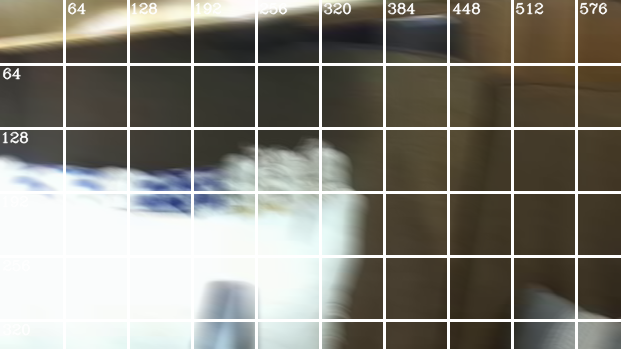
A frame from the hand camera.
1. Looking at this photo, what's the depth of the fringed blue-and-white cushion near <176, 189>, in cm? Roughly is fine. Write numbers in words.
seventy-six centimetres
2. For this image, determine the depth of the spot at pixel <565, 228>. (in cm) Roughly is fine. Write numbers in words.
eighty-seven centimetres
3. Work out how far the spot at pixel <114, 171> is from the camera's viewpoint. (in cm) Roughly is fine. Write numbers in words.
seventy-eight centimetres
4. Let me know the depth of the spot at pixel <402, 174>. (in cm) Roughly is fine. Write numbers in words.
eighty-five centimetres
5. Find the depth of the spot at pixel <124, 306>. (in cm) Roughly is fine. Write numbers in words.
fifty-eight centimetres
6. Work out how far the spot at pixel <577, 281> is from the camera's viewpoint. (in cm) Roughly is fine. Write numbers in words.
eighty-seven centimetres
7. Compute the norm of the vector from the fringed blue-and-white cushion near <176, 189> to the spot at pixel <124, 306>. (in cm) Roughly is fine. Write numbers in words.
twenty centimetres
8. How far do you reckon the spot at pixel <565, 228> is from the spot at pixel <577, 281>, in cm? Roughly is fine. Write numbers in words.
seven centimetres
